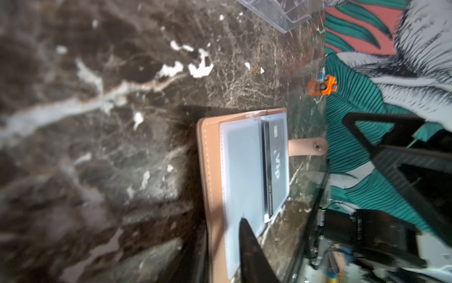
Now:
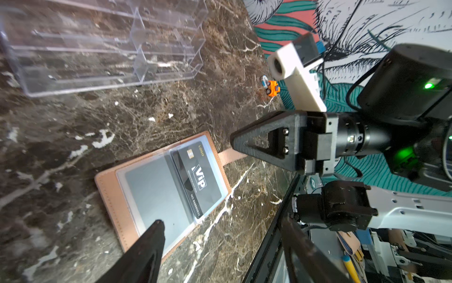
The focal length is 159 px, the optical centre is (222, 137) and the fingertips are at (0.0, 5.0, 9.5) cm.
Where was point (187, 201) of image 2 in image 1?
[265, 193]
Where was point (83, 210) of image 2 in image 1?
[163, 173]
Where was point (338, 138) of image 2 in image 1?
out of view
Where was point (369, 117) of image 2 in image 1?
out of view
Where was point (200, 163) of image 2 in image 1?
[280, 147]
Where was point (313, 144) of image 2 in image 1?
out of view
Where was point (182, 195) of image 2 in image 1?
[263, 184]
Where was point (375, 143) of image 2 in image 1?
out of view
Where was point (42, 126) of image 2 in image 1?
out of view
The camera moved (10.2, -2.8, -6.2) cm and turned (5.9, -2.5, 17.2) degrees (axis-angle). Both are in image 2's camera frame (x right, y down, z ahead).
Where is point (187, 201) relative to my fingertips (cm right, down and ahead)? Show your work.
Same point in image 1: (265, 193)
Lens distortion: small
Corrected for the turn = (265, 193) rotated by (-5.9, 2.5, -17.2) degrees = (292, 195)
Shift in x = 292 - 187 = 105 px
Pixels from centre = 292 - 222 = 70 px
Depth = (focal length * move right - pixels from centre * move ahead) / shift = (159 * 10.2 - 70 * (-6.2)) / 105 = (1621.8 - (-434)) / 105 = 2055.8 / 105 = 19.6 cm
Right of the camera: about -4.2 cm
Down from the camera: about 7.3 cm
Offset = (right, down, depth) - fingertips = (-4.2, 7.3, 19.6) - (0.0, 5.0, 9.5) = (-4.2, 2.3, 10.1) cm
Between the fingers? no
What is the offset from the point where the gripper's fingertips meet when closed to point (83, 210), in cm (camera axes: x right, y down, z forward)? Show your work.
Same point in image 1: (163, 173)
Lens distortion: small
Corrected for the turn = (163, 173) rotated by (-5.9, 2.5, -17.2) degrees = (185, 205)
Shift in x = 185 - 83 = 102 px
Pixels from centre = 185 - 222 = -37 px
Depth = (focal length * move right - pixels from centre * move ahead) / shift = (159 * 10.2 - (-37) * (-6.2)) / 102 = (1621.8 - 229.4) / 102 = 1392.4 / 102 = 13.7 cm
Right of the camera: about -12.0 cm
Down from the camera: about 5.8 cm
Offset = (right, down, depth) - fingertips = (-12.0, 5.8, 13.7) - (0.0, 5.0, 9.5) = (-12.0, 0.8, 4.2) cm
Between the fingers? no
